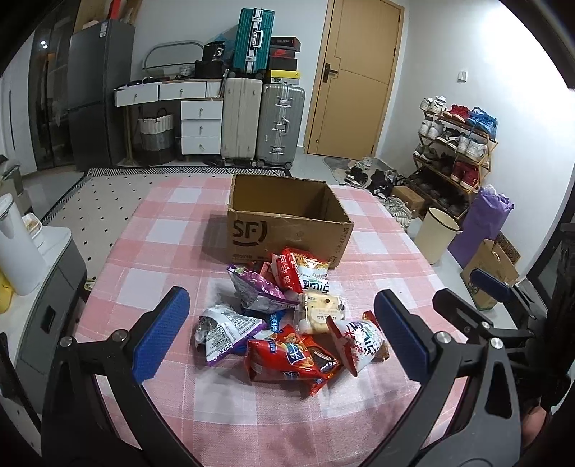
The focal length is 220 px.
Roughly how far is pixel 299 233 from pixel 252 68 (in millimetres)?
1667

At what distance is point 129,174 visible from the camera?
1513 millimetres

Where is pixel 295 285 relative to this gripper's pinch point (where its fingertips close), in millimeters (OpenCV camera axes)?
(19, 44, 158)

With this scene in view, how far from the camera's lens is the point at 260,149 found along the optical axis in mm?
1800

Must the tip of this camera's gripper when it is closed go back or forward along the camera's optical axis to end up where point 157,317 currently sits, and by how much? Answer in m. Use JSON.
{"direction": "back", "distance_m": 0.055}

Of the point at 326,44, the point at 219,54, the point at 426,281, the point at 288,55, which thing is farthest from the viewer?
the point at 326,44

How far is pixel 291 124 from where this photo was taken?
1.690 meters

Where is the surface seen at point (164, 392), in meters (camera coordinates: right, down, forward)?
(-0.140, 0.200, 0.182)

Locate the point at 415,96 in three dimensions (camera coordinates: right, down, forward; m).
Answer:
(1.429, -1.383, 1.739)

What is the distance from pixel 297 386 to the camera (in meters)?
0.222

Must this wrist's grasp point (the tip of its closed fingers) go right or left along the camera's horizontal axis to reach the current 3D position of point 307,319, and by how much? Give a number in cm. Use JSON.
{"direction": "right", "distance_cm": 3.5}

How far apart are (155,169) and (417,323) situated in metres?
1.984

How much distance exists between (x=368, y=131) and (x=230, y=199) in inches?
99.00

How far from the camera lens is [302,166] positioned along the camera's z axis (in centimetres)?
203.3

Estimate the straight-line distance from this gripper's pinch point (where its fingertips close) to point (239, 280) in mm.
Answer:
146

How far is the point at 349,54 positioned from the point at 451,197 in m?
1.742

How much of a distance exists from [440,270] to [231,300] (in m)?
1.355

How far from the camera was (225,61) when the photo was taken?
1.417 meters

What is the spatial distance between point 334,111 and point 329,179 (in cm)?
88.4

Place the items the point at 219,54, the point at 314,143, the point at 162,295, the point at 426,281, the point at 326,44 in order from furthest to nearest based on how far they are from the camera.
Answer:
the point at 314,143, the point at 326,44, the point at 219,54, the point at 426,281, the point at 162,295

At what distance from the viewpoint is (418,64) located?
5.115 ft

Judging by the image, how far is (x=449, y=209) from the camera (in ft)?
4.144

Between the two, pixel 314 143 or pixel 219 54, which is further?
pixel 314 143

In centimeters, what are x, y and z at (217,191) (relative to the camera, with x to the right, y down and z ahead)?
(-17.2, -9.3, 57.5)

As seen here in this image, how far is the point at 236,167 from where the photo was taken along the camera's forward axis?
178.6 cm

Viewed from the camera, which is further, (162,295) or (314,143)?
(314,143)

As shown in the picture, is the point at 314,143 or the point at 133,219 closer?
the point at 133,219
